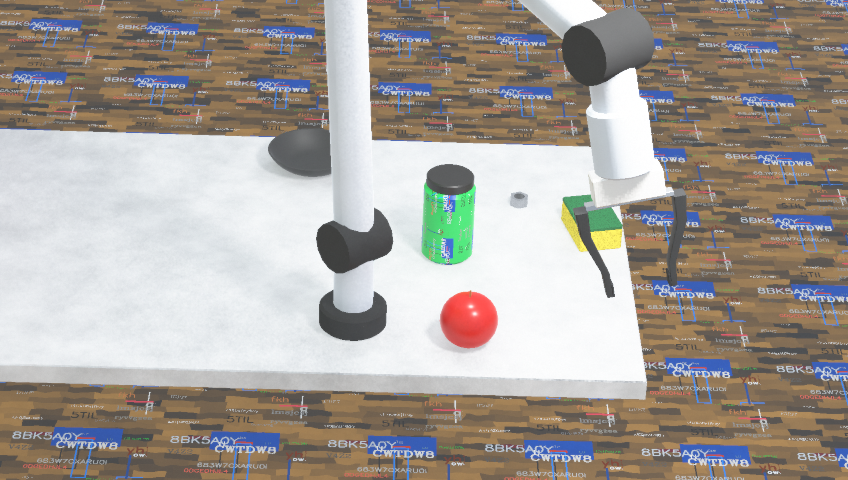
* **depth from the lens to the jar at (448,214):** 3.27 m.
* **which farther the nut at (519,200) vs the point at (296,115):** The point at (296,115).
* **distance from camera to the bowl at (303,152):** 3.59 m.
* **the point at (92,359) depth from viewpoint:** 3.08 m.
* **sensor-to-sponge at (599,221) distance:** 3.37 m.
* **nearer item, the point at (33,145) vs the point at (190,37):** The point at (33,145).
